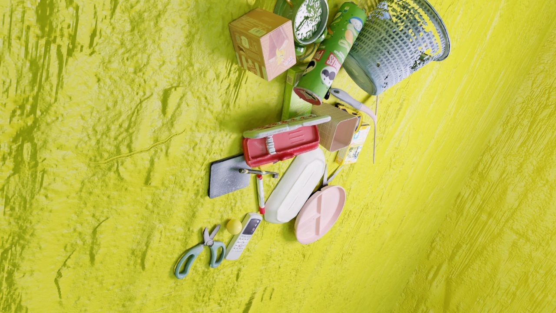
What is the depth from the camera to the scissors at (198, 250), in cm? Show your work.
Opposite edges: (220, 225), (176, 278)
Real size parallel to the image plane ≈ 17.8 cm
Apparent size = √((220 - 176)² + (278 - 225)²) = 69 px
Focal length ≈ 400 px
Distance = focal length · real size / apparent size = 400 · 17.8 / 69 = 103.2 cm
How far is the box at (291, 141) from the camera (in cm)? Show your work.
Opposite edges: (242, 141), (330, 118)
Real size parallel to the image plane ≈ 21.2 cm
Apparent size = √((330 - 242)² + (141 - 118)²) = 91 px
Distance = focal length · real size / apparent size = 400 · 21.2 / 91 = 93.2 cm
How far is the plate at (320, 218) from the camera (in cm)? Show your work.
Opposite edges: (339, 185), (300, 243)
Real size parallel to the image plane ≈ 22.9 cm
Apparent size = √((339 - 300)² + (243 - 185)²) = 70 px
Distance = focal length · real size / apparent size = 400 · 22.9 / 70 = 130.9 cm
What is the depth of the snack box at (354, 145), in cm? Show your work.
Opposite edges: (363, 122), (345, 164)
Real size parallel to the image plane ≈ 14.4 cm
Apparent size = √((363 - 345)² + (164 - 122)²) = 46 px
Distance = focal length · real size / apparent size = 400 · 14.4 / 46 = 125.2 cm
